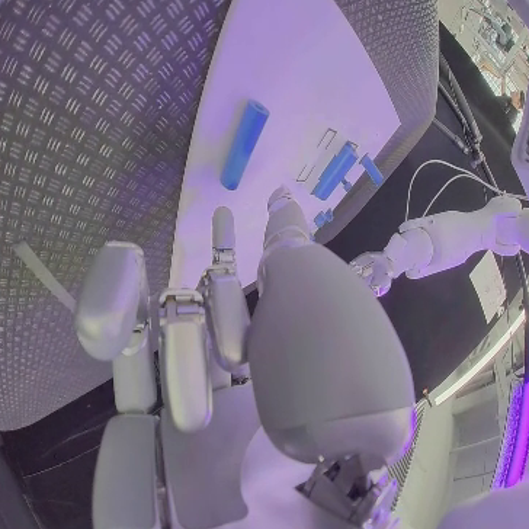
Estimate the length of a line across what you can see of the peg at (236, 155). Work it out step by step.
Physical size ~ 4.9 cm
Opposite edges: (223, 185), (259, 104)
Size in the image = sqrt((259 - 223)**2 + (185 - 104)**2) = 89 px
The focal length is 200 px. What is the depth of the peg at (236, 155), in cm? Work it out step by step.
Distance = focal length * physical size / size in the image = 200 * 4.9 / 89 = 11.0 cm
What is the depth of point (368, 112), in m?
0.192
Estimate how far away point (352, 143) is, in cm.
18.7
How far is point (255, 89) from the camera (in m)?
0.098
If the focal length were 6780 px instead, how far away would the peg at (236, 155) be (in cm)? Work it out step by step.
Distance = focal length * physical size / size in the image = 6780 * 4.9 / 89 = 373.3 cm
